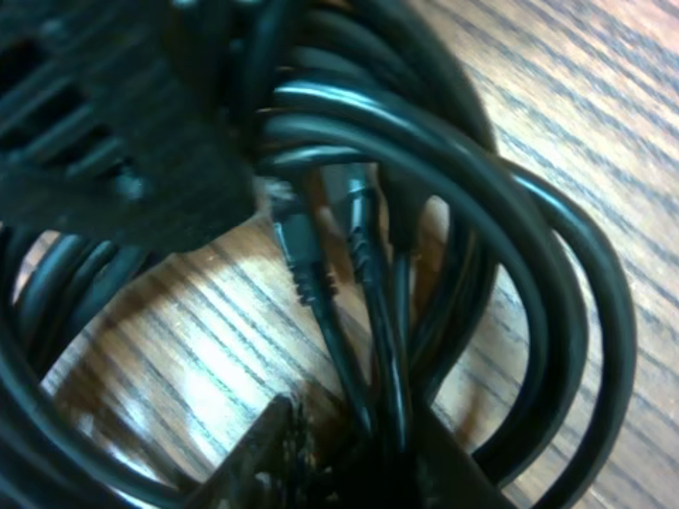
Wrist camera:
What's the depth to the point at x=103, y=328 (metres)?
0.109m
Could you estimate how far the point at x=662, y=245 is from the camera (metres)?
0.103m
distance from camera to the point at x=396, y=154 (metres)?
0.065m
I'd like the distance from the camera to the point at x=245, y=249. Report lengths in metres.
0.108m
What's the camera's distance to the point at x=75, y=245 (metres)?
0.083m
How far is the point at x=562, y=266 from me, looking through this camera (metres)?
0.072m
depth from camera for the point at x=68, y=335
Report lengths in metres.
0.092m
